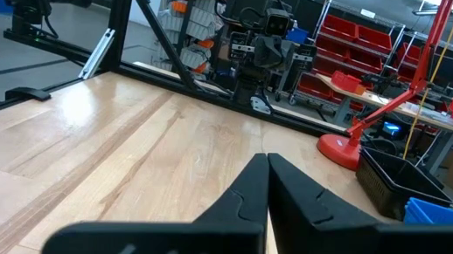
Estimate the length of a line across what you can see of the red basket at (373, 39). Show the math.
True span ≈ 43.4 cm
Edge pixels: (358, 35), (391, 45)
Span in the image = √((391 - 358)² + (45 - 35)²) = 34 px
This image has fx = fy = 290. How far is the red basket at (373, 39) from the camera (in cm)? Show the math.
Depth = focal length × true span / span in the image = 290 × 43.4 / 34 = 370.2 cm
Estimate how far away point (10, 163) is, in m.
0.32
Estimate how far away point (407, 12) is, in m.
4.17
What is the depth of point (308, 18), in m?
3.84
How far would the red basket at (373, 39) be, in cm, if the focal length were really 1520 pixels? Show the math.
Depth = focal length × true span / span in the image = 1520 × 43.4 / 34 = 1940.2 cm
